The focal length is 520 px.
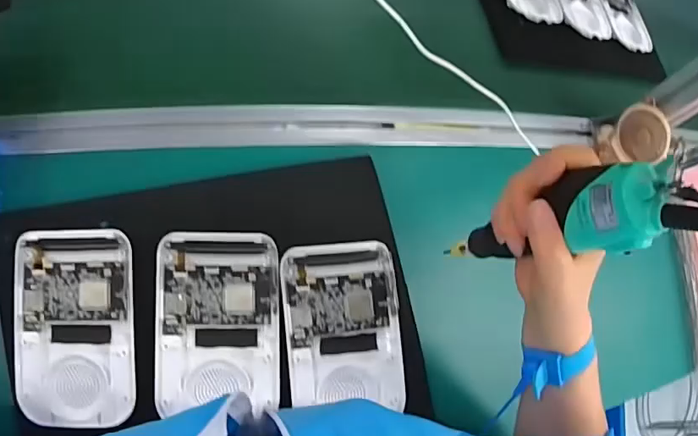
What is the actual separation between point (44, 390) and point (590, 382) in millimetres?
419

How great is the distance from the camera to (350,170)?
0.472 m

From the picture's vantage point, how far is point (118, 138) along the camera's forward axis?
16.74 inches

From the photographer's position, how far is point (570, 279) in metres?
0.287

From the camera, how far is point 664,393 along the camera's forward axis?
1.406 metres

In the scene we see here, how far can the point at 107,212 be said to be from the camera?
15.10 inches

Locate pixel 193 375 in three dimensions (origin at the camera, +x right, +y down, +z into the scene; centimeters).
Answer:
(-11.7, 12.4, 37.7)

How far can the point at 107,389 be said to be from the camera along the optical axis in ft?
1.152

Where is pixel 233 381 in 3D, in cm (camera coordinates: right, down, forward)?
(-8.6, 12.8, 38.4)

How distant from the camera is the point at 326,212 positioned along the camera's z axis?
0.444 metres

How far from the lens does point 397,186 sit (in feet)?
1.611

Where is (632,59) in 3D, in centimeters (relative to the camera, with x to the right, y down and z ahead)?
(43.8, -22.4, 67.0)

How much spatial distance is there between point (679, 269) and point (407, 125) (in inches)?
16.83

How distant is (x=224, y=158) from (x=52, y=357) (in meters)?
0.223

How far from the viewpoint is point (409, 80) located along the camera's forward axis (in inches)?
28.75
